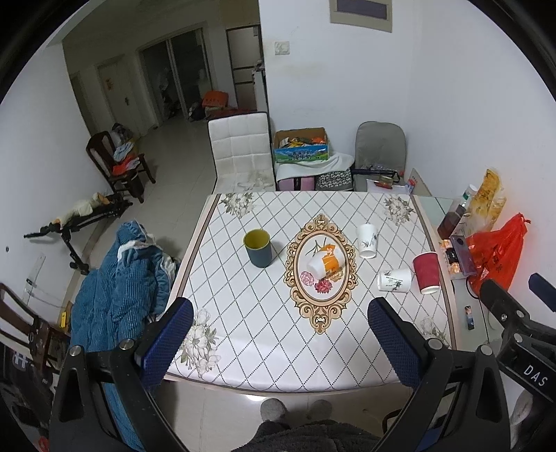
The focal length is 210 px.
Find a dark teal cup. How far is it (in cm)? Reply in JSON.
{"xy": [257, 239], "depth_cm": 59.0}
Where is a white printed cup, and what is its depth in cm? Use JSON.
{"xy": [367, 233], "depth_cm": 59.9}
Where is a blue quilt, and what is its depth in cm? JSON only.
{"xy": [116, 297], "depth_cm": 79.6}
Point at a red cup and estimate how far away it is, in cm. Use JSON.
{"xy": [425, 264], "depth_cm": 51.0}
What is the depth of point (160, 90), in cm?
335.9
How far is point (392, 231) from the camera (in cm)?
67.4
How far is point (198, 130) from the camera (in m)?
3.194
